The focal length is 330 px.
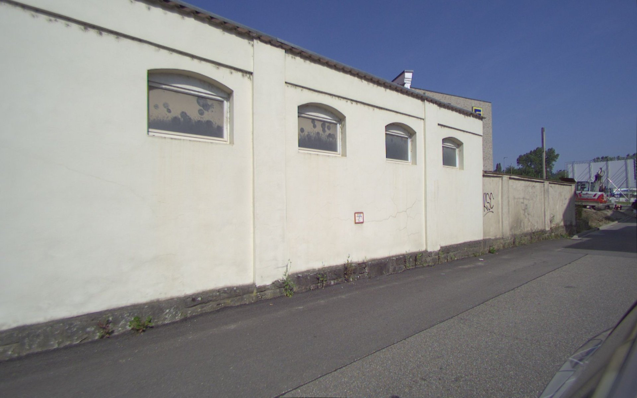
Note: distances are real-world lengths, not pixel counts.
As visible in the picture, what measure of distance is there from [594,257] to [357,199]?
7.35 meters

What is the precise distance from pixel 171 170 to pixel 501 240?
1033 centimetres

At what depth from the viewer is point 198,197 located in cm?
447

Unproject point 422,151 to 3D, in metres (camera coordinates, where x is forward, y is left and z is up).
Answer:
(7.96, -2.63, 1.02)

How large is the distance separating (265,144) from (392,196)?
3.34 m

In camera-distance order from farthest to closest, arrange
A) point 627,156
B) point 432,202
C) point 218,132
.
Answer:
point 627,156
point 432,202
point 218,132

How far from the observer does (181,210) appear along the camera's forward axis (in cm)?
433

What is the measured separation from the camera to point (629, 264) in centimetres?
777

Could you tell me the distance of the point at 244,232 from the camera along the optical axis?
16.1 feet

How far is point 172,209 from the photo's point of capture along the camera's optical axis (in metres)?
4.25

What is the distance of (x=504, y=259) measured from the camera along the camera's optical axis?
881cm

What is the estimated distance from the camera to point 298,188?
558 centimetres

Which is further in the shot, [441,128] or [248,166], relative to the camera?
[441,128]

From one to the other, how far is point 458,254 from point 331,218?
4.65 meters

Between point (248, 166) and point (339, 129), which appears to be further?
point (339, 129)

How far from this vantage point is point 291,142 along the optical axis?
551 centimetres

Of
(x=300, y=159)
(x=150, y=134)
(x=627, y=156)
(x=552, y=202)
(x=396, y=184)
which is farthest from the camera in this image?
(x=627, y=156)

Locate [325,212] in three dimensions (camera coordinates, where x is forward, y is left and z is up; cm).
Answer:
(597, -21, -30)

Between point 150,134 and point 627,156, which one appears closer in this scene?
point 150,134

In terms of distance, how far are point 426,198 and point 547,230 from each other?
8916mm

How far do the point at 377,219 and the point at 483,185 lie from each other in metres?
4.99

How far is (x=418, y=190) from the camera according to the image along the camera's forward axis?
786 cm

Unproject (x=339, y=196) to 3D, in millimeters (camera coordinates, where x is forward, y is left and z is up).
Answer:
(6176, -474, -27)
